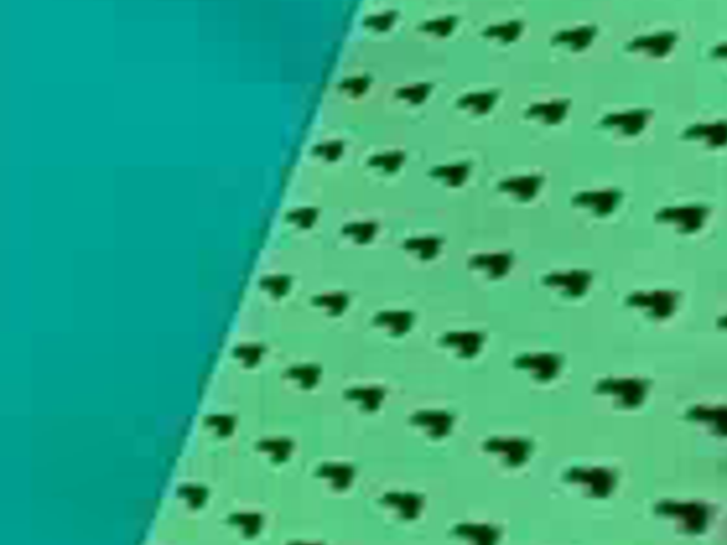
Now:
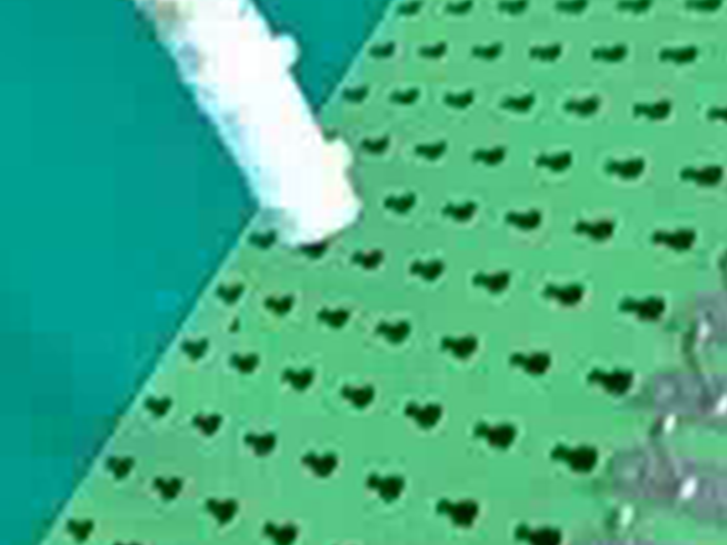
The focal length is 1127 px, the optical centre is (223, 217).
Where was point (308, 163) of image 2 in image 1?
out of view
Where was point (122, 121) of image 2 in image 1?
out of view
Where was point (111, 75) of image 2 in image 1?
out of view
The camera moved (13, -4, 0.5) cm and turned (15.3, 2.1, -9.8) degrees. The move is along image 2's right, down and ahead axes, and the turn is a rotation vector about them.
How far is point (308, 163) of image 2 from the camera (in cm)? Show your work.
Match in image 1: out of view, so can't triangulate
Estimated depth ~ 45.9 cm
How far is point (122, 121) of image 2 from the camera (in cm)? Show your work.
Match in image 1: out of view, so can't triangulate
Estimated depth ~ 78.0 cm
